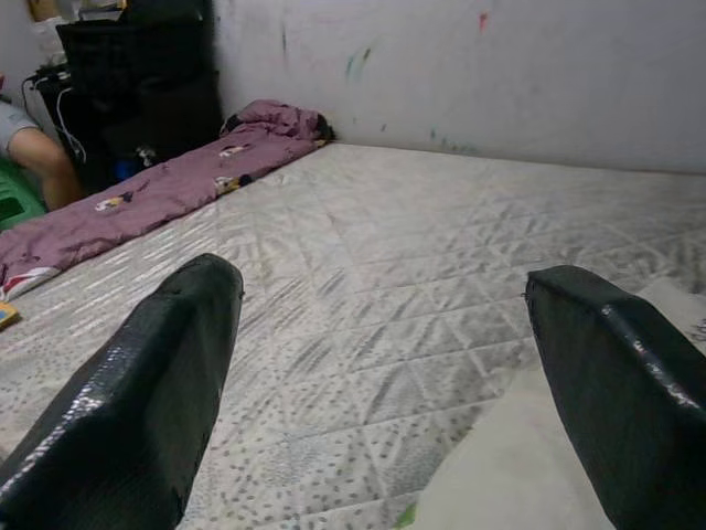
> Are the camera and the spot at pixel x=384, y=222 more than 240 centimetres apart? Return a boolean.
False
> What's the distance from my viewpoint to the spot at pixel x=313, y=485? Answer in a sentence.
Seen from the camera, the spot at pixel x=313, y=485 lies at a depth of 51.5 centimetres.
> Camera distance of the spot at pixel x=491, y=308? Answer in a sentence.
The depth at the spot at pixel x=491, y=308 is 76.6 centimetres.
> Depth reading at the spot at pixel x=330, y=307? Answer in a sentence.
Along the camera's viewing axis, the spot at pixel x=330, y=307 is 80.4 centimetres out.
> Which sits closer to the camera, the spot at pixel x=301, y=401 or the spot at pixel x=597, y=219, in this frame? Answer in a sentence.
Between the spot at pixel x=301, y=401 and the spot at pixel x=597, y=219, the one more in the foreground is the spot at pixel x=301, y=401.
